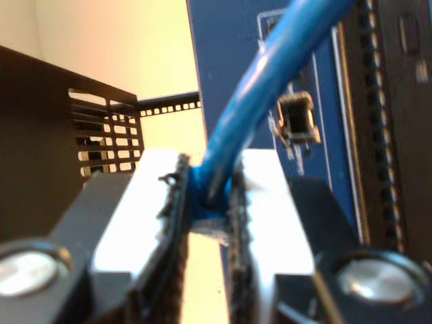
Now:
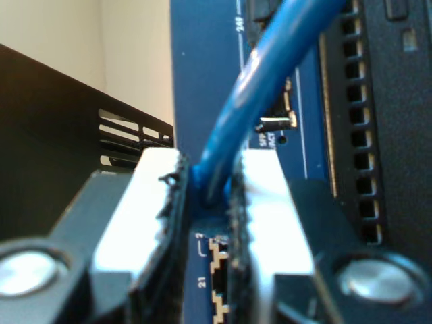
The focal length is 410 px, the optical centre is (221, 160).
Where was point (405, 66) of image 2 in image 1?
[417, 95]
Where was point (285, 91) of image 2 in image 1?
[309, 109]
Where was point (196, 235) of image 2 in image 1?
hidden
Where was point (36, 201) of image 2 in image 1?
[23, 191]
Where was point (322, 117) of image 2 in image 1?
[342, 133]
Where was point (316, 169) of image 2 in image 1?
[338, 179]
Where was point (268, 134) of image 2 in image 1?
[296, 149]
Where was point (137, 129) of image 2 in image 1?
[103, 104]
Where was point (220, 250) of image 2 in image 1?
hidden
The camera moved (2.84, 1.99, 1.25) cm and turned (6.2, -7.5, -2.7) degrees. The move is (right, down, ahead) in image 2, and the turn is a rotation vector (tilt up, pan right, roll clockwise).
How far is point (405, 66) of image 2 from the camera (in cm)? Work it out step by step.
Match in image 1: (417, 95)
Lens distortion: small
With the camera's turn undone = (417, 95) rotated by (-6.2, 7.5, 2.7) degrees = (487, 148)
Shift in x = 487 − 405 = 82 px
Pixels from centre = 487 − 221 = 266 px
Depth = (focal length × move right − pixels from centre × move ahead) / shift = (410 × 2.84 − 266 × 1.25) / 82 = (1164.4 − 332.5) / 82 = 831.9 / 82 = 10.1 cm
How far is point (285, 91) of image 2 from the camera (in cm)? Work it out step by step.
Match in image 1: (309, 109)
Lens distortion: small
With the camera's turn undone = (309, 109) rotated by (-6.2, 7.5, 2.7) degrees = (368, 158)
Shift in x = 368 − 285 = 83 px
Pixels from centre = 368 − 221 = 147 px
Depth = (focal length × move right − pixels from centre × move ahead) / shift = (410 × 2.84 − 147 × 1.25) / 83 = (1164.4 − 183.75) / 83 = 980.65 / 83 = 11.8 cm
